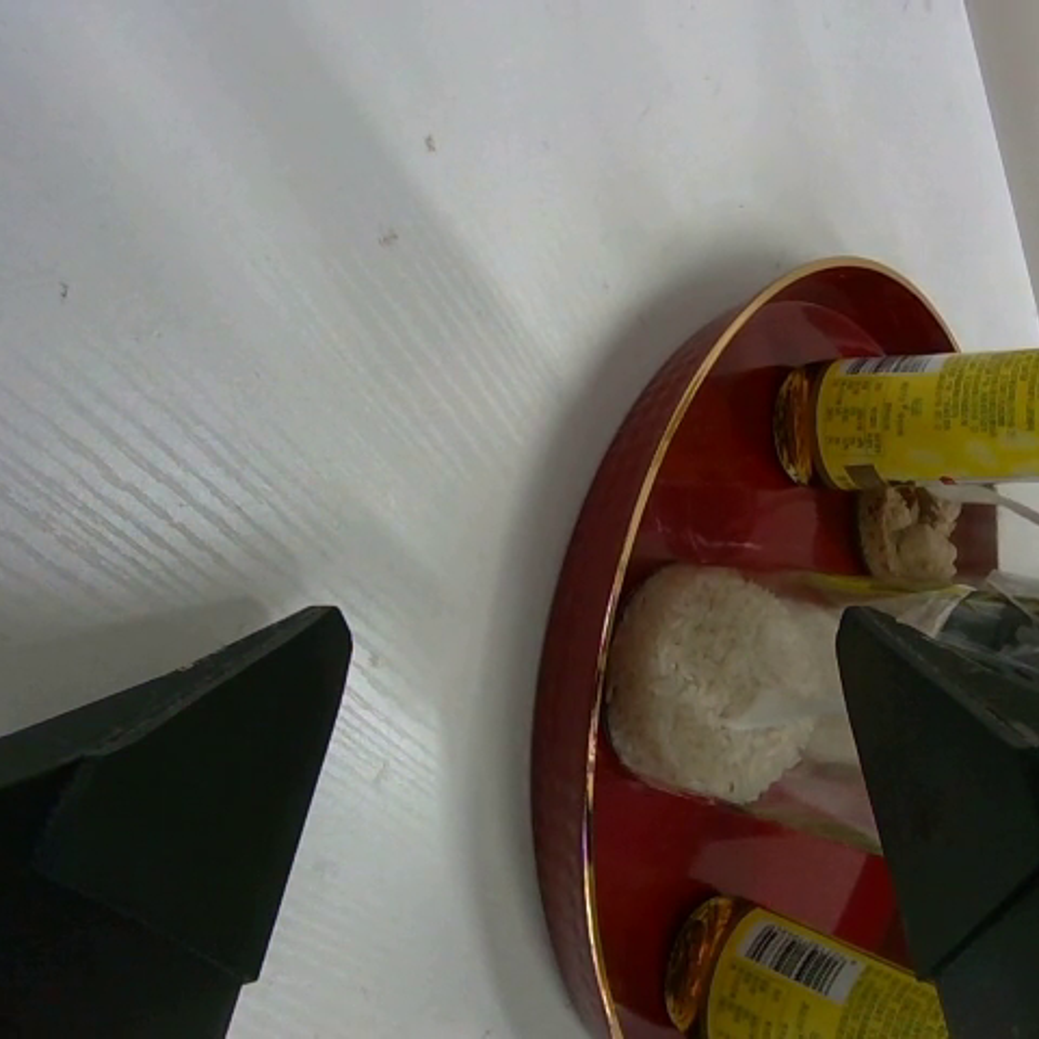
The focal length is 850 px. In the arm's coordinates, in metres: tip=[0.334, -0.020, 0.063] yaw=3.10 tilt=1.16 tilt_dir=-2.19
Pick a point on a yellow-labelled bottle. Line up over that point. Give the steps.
Yellow-labelled bottle: pixel (750, 975)
Going straight down, the gripper lands at: (412, 608)
Error right in the image ≈ 0.095 m
Error up in the image ≈ -0.110 m
Image right, in the arm's axes = (cos(yaw), sin(yaw)) = (cos(3.10), sin(3.10)) = (-0.999, 0.042)
Image up, in the arm's axes = (-sin(yaw), cos(yaw)) = (-0.042, -0.999)
Move = error right · image right + error up · image up = 0.095 · (-0.999, 0.042) + (-0.110) · (-0.042, -0.999) = (-0.090, 0.114) m
Target = tip + move = (0.334, -0.020) + (-0.090, 0.114) = (0.244, 0.094) m
Distance to move = √((-0.090)² + 0.114²) = 0.145 m
Lined up to begin with (within 0.02 m)? 0.145 ≥ 0.02, so no
